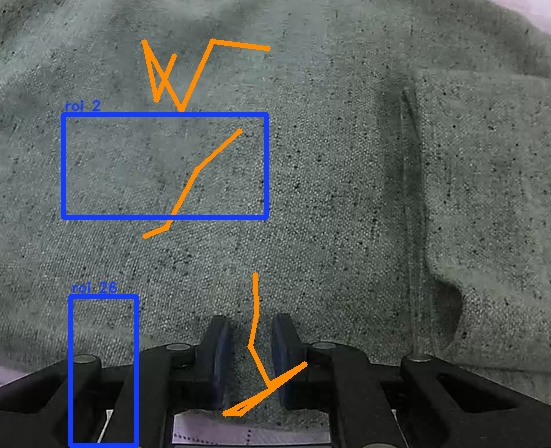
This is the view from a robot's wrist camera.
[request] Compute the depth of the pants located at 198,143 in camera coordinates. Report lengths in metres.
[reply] 0.150 meters
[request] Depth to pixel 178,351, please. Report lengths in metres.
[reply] 0.091 meters
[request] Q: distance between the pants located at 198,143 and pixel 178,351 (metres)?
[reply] 0.082 meters
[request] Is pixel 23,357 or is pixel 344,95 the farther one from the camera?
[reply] pixel 344,95
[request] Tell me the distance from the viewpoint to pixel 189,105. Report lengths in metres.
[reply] 0.157 meters
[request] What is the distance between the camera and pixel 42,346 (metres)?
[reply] 0.121 meters
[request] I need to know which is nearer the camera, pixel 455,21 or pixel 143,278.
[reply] pixel 143,278
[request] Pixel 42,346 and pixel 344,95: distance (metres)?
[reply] 0.137 meters
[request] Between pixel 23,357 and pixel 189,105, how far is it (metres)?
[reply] 0.108 meters
